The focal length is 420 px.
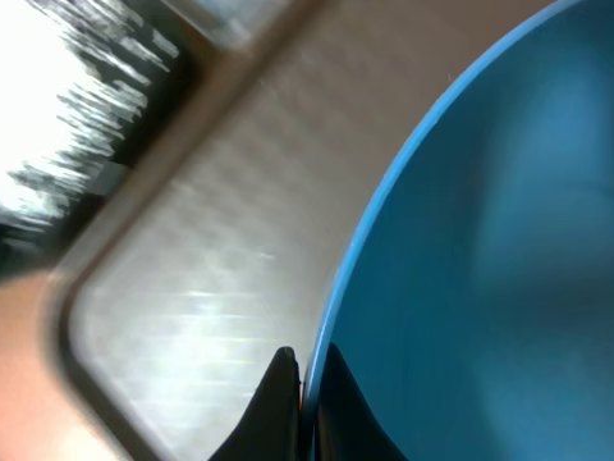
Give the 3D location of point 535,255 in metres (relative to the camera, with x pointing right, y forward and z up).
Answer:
(0.060, 0.111, -0.007)

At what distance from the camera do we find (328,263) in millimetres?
219

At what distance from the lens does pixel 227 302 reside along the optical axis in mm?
229

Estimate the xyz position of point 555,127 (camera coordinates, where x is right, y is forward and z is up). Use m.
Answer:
(0.066, 0.110, 0.027)

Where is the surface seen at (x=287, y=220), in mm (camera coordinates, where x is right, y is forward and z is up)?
(-11, 224, 5)

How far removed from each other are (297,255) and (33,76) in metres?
0.20

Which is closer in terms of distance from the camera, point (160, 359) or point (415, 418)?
point (415, 418)

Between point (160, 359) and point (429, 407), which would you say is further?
point (160, 359)

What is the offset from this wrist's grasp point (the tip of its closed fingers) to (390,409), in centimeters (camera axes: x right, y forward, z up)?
(2.3, 0.6, -0.9)

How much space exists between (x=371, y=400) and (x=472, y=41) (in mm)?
187

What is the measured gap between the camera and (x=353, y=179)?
8.59 inches

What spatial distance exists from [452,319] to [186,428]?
18.5 centimetres

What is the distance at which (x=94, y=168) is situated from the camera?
9.70 inches

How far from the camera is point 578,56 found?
108 millimetres

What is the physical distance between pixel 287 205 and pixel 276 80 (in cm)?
6.9

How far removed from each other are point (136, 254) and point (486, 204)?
198 millimetres

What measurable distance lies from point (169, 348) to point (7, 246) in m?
0.13

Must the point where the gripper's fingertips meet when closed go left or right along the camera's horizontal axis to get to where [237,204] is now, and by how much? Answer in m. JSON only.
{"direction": "left", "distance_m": 0.036}

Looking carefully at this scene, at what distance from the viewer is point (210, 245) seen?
0.761 feet

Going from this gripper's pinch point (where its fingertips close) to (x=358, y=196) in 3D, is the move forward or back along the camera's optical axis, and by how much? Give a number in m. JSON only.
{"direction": "forward", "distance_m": 0.123}

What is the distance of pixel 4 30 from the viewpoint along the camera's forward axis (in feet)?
0.86

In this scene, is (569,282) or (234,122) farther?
(234,122)

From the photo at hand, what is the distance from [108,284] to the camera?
24.4 centimetres

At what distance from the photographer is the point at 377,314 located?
10.3 cm

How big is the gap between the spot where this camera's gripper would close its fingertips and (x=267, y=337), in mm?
133
